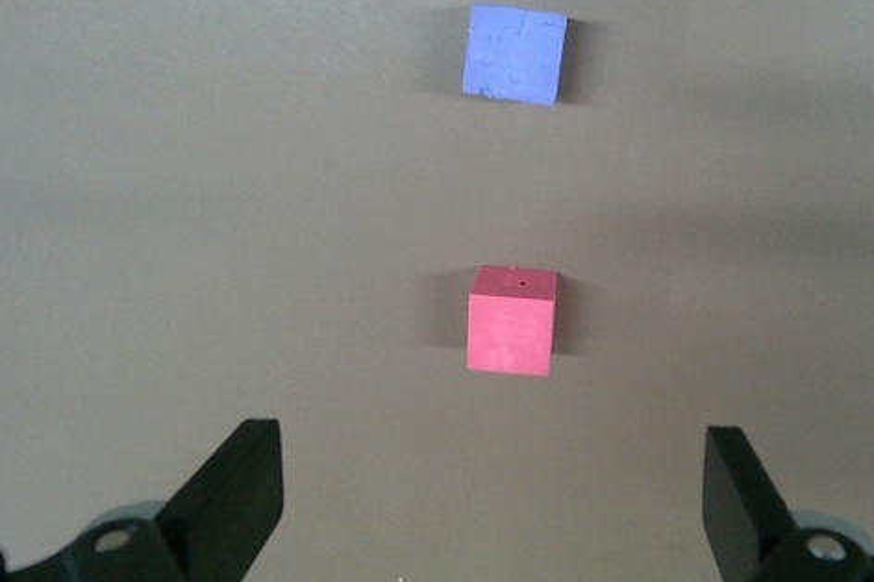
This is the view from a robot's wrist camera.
1. To pick up the purple-blue cube at x=515, y=43, how wide is it across?
0.061m
2. How much is the width of the red-pink cube at x=510, y=306?
0.059m
